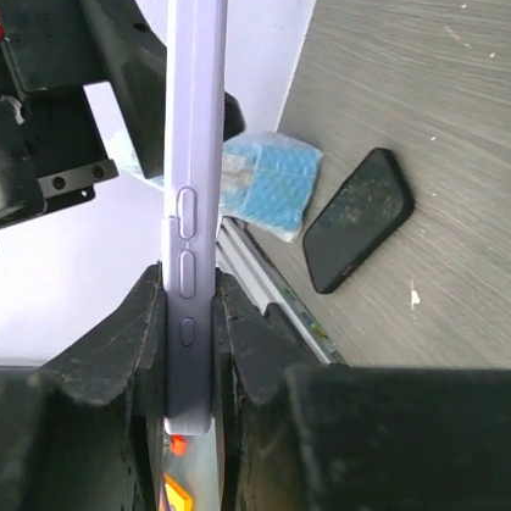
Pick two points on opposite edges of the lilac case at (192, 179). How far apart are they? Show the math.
Real span ≈ 1.2 cm
Edges: (165, 179), (220, 180)
Span in pixels = √((220 − 165)² + (180 − 179)²) = 55 px
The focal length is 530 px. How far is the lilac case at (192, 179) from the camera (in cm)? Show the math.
Distance = focal length × real span / span in pixels = 530 × 1.2 / 55 = 11.6 cm
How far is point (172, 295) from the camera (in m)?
0.12
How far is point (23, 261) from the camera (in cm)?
75.9
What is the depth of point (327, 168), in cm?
56.2
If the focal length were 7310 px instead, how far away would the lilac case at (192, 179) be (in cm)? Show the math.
Distance = focal length × real span / span in pixels = 7310 × 1.2 / 55 = 159.5 cm
